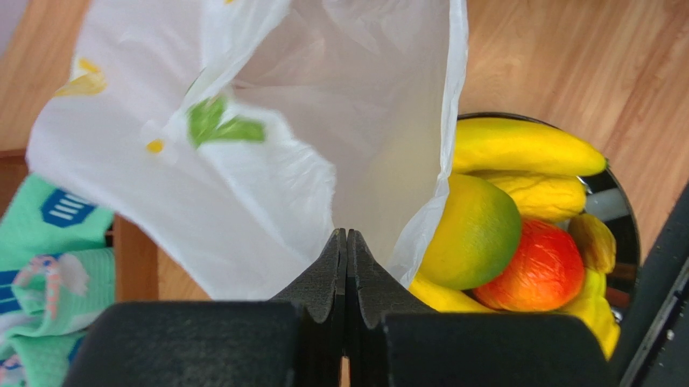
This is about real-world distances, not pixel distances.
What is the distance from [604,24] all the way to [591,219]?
0.606 ft

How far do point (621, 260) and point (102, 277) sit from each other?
1.430ft

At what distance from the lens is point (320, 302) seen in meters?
0.079

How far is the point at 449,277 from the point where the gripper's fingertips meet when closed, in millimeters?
87

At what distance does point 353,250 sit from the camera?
0.122 m

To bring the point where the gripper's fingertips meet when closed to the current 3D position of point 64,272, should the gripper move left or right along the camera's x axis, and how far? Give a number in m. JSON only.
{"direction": "left", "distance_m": 0.232}

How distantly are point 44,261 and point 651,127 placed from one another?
512mm

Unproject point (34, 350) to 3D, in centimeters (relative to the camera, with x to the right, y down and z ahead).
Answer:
(-25.5, 12.5, 28.1)

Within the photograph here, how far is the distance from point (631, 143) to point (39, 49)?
630 mm

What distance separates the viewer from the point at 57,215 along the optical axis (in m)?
0.323

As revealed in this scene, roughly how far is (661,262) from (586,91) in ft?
0.518

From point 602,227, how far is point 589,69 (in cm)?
15.2

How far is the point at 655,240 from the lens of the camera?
291 mm

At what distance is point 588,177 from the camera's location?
0.276 metres

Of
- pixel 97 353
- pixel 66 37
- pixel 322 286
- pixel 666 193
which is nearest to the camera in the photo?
pixel 97 353

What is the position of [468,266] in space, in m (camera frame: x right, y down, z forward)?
(0.067, 0.039, 0.197)

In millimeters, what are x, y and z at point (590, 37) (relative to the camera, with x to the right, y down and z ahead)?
(214, -141, 306)

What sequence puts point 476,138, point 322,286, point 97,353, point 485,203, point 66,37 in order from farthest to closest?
point 66,37 > point 476,138 > point 485,203 > point 322,286 > point 97,353

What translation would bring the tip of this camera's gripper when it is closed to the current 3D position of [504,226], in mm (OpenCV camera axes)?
(89, -2, 49)

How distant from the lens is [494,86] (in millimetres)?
317

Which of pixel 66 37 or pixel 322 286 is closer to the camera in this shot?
pixel 322 286

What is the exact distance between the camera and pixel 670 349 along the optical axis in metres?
0.281

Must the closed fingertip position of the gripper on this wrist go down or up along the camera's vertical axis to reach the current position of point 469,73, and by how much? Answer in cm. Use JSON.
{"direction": "up", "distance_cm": 13.3}

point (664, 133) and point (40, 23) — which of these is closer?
point (664, 133)

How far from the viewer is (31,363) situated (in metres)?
0.276

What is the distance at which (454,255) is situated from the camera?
0.646 ft

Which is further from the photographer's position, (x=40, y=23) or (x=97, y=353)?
(x=40, y=23)
